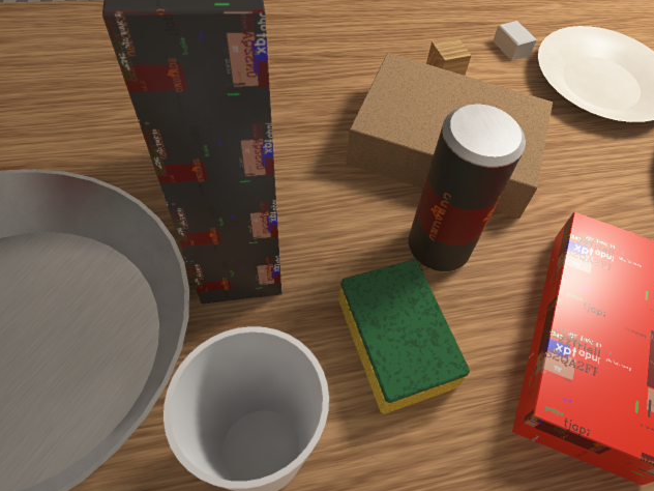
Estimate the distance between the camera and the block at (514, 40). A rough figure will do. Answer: Approx. 56 centimetres.
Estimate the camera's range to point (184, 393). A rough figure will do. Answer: Approx. 27 centimetres.
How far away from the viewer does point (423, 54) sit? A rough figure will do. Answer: Approx. 57 centimetres.
